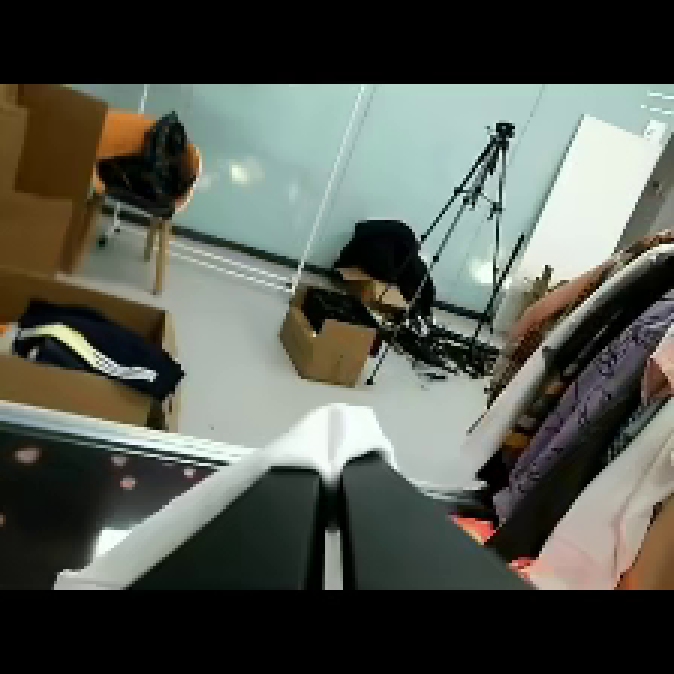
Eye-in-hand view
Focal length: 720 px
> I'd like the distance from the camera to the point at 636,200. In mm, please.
2794 mm.
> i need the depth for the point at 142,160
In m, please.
About 2.243 m.
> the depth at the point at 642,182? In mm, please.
Looks like 2769 mm.
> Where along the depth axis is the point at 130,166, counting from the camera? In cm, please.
Approximately 225.6 cm.
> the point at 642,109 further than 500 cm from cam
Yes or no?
no
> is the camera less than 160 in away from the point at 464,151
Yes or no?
yes
